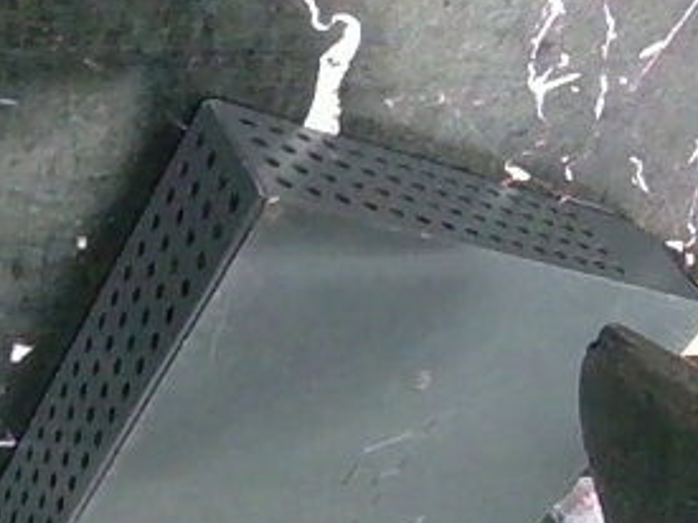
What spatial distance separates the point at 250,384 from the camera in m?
0.162

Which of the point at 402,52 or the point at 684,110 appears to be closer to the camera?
the point at 402,52

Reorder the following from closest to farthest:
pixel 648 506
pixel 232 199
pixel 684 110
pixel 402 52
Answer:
pixel 648 506 → pixel 232 199 → pixel 402 52 → pixel 684 110

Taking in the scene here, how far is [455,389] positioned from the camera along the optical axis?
0.184 m

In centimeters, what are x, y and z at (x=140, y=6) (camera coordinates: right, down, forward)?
(-2.8, -3.4, 14.3)

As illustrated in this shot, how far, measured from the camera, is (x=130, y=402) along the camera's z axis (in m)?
0.158

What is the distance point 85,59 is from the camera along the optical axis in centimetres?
14.5

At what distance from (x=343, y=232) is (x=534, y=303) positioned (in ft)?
0.138

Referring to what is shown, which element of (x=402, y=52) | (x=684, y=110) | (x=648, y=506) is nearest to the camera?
(x=648, y=506)

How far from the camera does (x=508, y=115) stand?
0.604ft

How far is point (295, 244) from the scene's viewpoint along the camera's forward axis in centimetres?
14.7

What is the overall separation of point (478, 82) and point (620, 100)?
0.031 metres

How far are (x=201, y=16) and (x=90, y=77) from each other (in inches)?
0.68

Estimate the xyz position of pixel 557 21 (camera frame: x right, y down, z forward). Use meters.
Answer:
(0.033, -0.038, 0.175)

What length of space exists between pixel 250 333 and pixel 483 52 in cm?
5.8

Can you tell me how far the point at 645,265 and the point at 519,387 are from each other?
1.25 inches

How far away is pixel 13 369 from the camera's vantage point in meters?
0.176

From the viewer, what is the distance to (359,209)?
15.1 cm

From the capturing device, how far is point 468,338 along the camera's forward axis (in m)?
0.176

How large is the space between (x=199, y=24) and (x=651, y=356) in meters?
0.073

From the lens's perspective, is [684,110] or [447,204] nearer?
[447,204]

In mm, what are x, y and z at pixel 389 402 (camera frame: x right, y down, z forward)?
(6, 22, 178)

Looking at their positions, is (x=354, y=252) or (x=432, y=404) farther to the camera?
(x=432, y=404)
